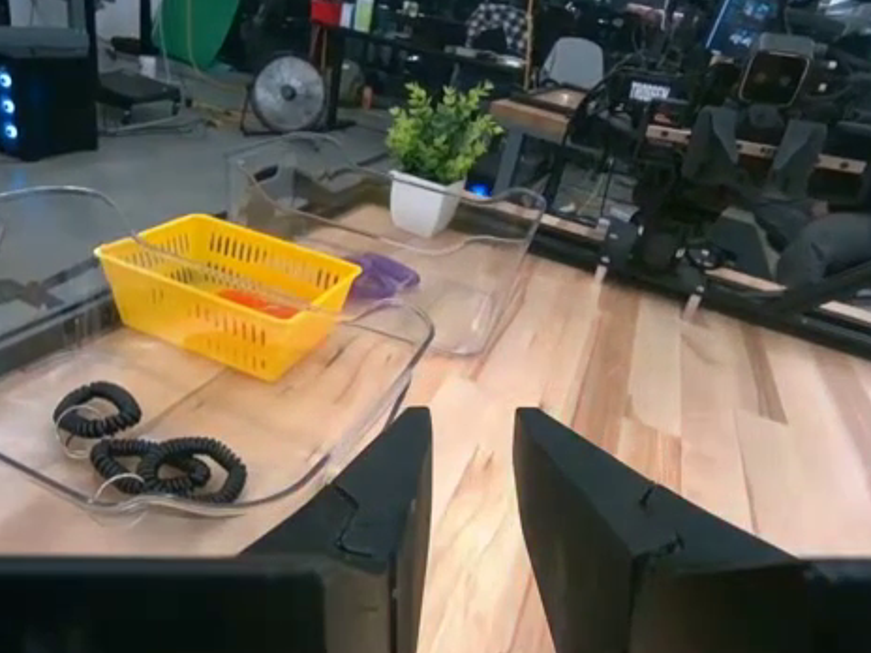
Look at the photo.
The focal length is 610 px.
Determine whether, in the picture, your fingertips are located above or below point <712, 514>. Above.
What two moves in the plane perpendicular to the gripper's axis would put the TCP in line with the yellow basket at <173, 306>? 17.5 cm left / 6.6 cm down.
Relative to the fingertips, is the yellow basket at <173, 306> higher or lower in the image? Higher.
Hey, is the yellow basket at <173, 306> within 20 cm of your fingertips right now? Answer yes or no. No.
